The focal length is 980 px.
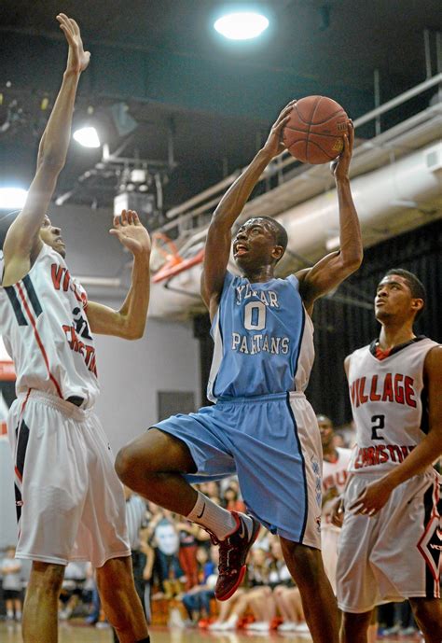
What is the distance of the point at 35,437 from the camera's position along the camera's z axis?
4.50 meters

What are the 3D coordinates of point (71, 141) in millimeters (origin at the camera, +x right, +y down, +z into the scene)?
(-2224, -2675, 14633)

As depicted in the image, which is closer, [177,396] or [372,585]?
[372,585]

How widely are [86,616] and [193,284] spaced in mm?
5972

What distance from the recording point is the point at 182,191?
18453 millimetres

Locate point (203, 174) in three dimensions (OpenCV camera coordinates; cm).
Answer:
(-31, -265, 1780)

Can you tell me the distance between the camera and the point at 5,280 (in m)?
4.70

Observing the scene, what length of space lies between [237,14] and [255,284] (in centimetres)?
640

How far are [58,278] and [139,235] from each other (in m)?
0.74

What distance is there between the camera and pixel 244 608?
13227 millimetres

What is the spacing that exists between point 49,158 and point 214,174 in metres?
13.1

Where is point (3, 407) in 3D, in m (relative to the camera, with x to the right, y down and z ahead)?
(-2.93, 1.15, 13.23)

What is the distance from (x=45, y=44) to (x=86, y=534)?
8645mm

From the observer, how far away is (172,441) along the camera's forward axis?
4.48m

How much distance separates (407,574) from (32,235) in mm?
2512

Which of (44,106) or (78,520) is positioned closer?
(78,520)

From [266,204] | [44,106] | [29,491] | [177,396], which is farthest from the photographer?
[177,396]

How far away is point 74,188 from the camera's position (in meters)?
17.2

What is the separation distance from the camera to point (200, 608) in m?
14.5

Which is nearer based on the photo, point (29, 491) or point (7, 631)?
point (29, 491)

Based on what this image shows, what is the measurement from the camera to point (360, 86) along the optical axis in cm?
1359

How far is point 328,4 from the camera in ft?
37.7

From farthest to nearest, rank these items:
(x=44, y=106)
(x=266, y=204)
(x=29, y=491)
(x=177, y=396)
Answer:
1. (x=177, y=396)
2. (x=266, y=204)
3. (x=44, y=106)
4. (x=29, y=491)
